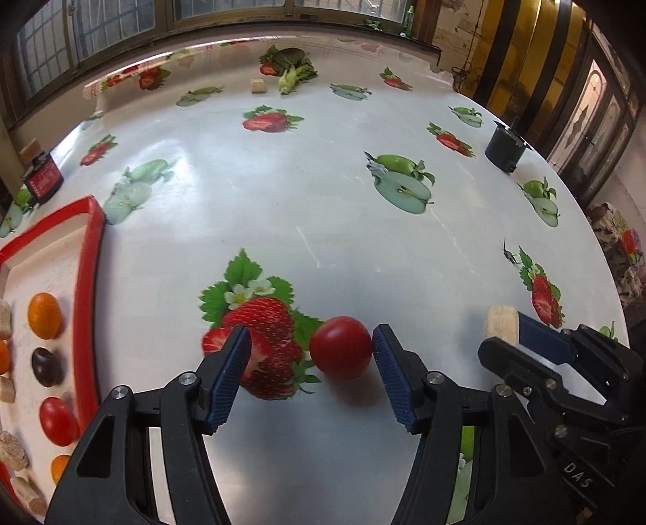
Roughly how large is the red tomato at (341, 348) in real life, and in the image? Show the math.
Physical span ≈ 3.0 cm
Edges: (321, 371), (364, 325)
Span in pixels = sqrt((364 - 321)^2 + (371 - 325)^2) = 63 px
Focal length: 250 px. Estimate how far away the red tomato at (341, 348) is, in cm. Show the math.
Distance = focal length * physical span / span in pixels = 250 * 3.0 / 63 = 11.9 cm
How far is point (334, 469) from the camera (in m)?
0.10
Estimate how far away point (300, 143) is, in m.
0.24
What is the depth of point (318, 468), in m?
0.10
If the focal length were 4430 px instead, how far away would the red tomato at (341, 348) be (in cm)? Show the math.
Distance = focal length * physical span / span in pixels = 4430 * 3.0 / 63 = 211.0 cm
